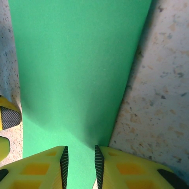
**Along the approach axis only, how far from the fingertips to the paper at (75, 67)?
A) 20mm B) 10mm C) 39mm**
A

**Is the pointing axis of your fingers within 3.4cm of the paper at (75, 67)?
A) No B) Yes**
A

